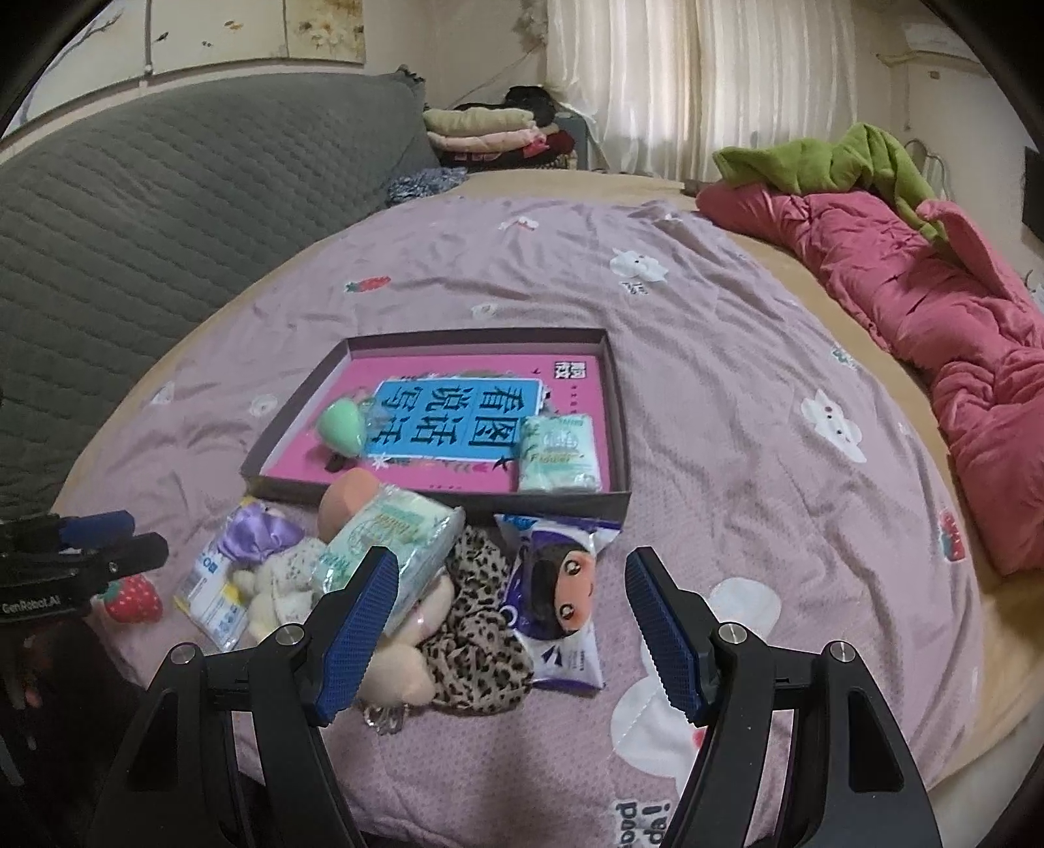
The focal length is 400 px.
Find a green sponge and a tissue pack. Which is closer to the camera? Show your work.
Green sponge: at (343, 428), depth ~ 30.1 cm
Tissue pack: at (560, 453), depth ~ 26.6 cm
Depths: 26.6 < 30.1
Closer to the camera: tissue pack
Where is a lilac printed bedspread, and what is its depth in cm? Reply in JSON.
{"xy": [750, 364], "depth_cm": 37.9}
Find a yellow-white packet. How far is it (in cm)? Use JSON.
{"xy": [209, 599], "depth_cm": 21.5}
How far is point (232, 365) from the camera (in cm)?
44.5
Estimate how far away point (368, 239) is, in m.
0.74
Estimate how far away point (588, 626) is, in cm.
19.0
